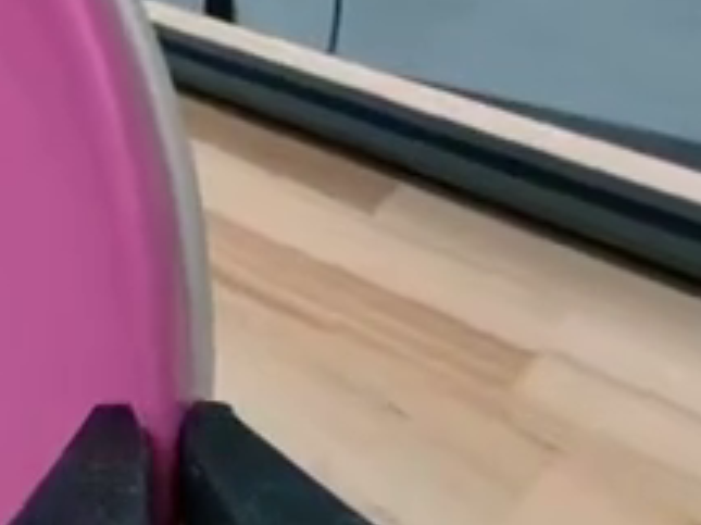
1. From the camera's viewpoint, is the spot at pixel (454, 402) closer in than the spot at pixel (1, 360)?
A) No
B) Yes
A
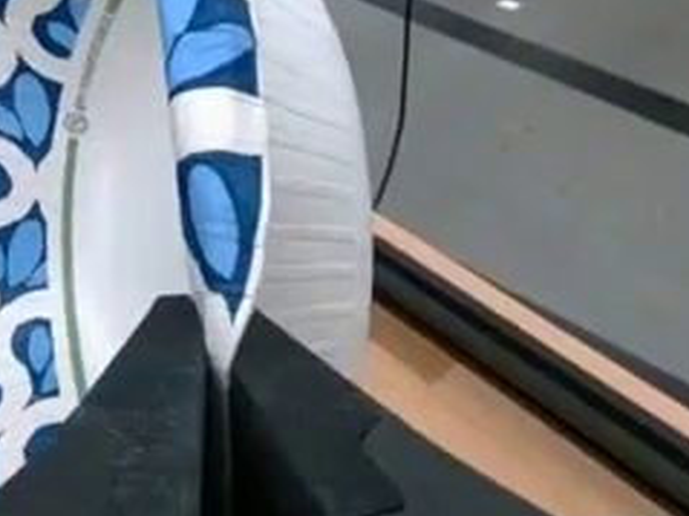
2. From the camera's viewpoint, is the spot at pixel (520, 102) closer in than the spot at pixel (281, 396)?
A) No
B) Yes
A
